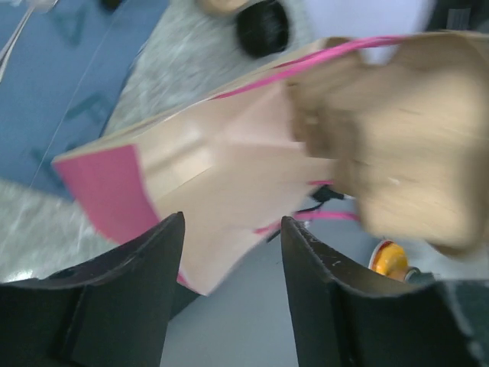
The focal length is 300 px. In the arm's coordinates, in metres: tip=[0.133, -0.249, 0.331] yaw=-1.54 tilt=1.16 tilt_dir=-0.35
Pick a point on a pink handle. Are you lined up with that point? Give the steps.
Pink handle: pixel (372, 41)
Spot straight below the gripper: (82, 221)
Gap right in the picture ≈ 0.061 m
Gap up in the picture ≈ 0.102 m
Picture right, in the arm's axes = (cos(yaw), sin(yaw)) = (cos(-1.54), sin(-1.54)) = (0.031, -1.000)
Picture up, in the arm's axes = (-sin(yaw), cos(yaw)) = (1.000, 0.031)
Move = gap right * picture right + gap up * picture up = 0.061 * (0.031, -1.000) + 0.102 * (1.000, 0.031) = (0.104, -0.058) m
Goal = tip + move = (0.133, -0.249) + (0.104, -0.058) = (0.237, -0.307) m
Length of the move = sqrt(0.104^2 + (-0.058)^2) = 0.119 m
Lined up (within 0.02 m)? 0.119 >= 0.02, so no
